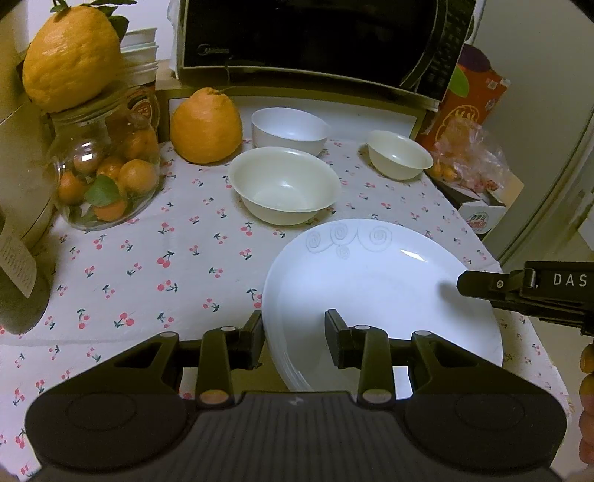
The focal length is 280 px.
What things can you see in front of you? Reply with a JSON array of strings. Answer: ["microwave", "white plate", "bowls", "large orange fruits", "glass jar with small orange fruits", "patterned tablecloth", "black gripper"]
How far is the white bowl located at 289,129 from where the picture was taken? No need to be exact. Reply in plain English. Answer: Seen from the camera, the white bowl located at 289,129 lies at a depth of 15 in.
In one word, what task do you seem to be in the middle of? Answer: Tidying
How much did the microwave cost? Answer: I can't tell the microwave's price from a photo.
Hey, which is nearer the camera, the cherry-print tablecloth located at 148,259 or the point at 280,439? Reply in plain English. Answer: Of the cherry-print tablecloth located at 148,259 and the point at 280,439, the shallower in depth is the point at 280,439.
